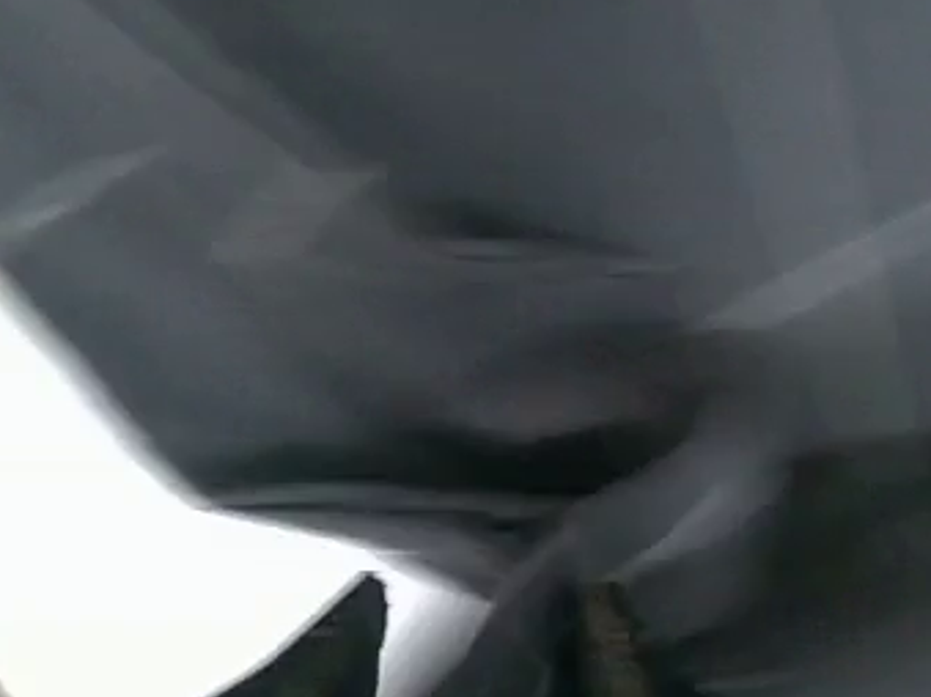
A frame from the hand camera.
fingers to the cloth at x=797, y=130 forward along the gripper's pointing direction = 54 mm
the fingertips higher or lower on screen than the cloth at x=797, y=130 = Lower
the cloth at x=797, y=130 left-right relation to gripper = Right
